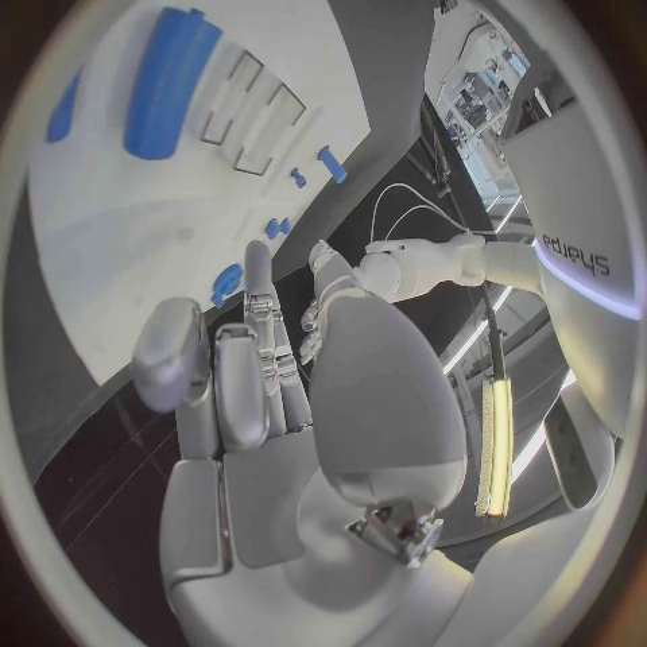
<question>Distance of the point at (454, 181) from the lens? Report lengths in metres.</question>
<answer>Its depth is about 0.874 metres.</answer>
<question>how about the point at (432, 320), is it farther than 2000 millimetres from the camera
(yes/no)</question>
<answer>No</answer>
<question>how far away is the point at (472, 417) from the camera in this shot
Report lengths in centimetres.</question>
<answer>The depth is 169.2 centimetres.</answer>
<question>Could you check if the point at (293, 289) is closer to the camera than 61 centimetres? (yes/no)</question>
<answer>No</answer>
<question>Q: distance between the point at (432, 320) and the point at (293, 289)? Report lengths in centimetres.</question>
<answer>Close to 79.3 centimetres.</answer>
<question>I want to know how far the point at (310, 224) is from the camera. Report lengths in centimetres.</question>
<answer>Approximately 45.3 centimetres.</answer>
